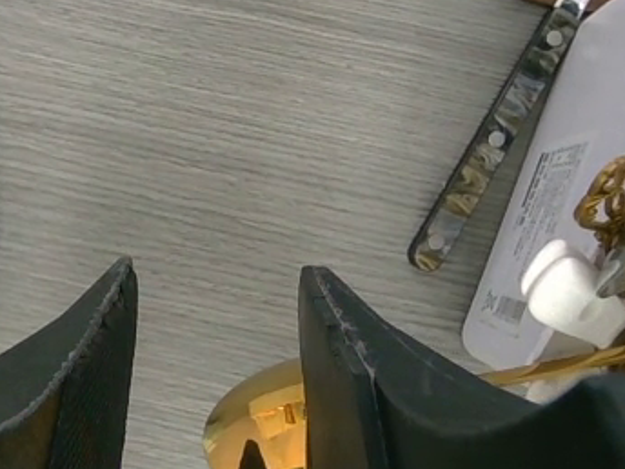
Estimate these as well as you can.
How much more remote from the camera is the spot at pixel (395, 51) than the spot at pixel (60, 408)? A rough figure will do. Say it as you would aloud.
twenty-one centimetres
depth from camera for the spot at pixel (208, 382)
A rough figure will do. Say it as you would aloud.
twenty-eight centimetres
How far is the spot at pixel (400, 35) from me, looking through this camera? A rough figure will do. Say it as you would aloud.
twenty-nine centimetres
